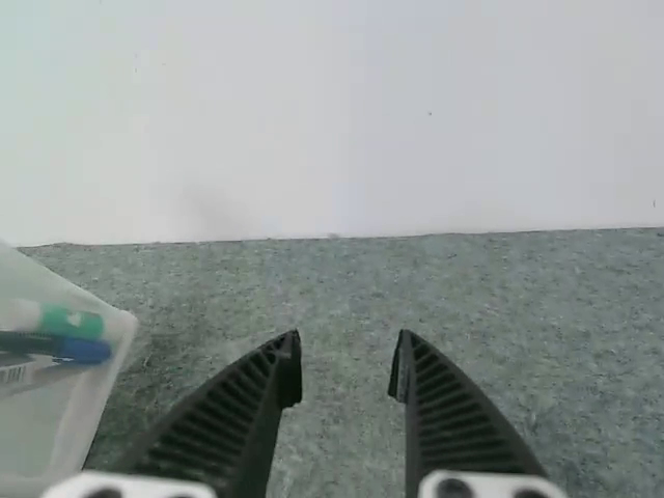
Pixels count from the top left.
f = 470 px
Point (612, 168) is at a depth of 0.457 m.
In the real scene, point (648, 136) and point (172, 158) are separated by 0.463 m, point to point.
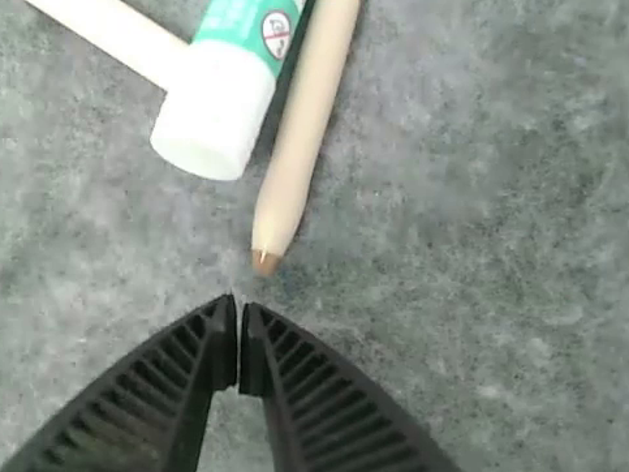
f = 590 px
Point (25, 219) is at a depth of 0.135 m.
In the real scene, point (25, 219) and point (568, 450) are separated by 0.135 m, point to point.
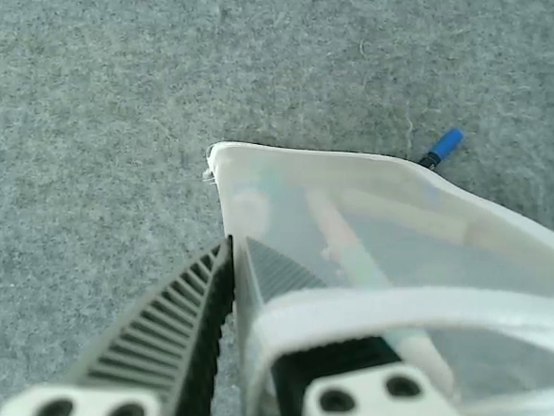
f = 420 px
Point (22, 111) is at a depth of 0.277 m.
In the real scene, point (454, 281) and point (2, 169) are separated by 0.288 m, point to point.
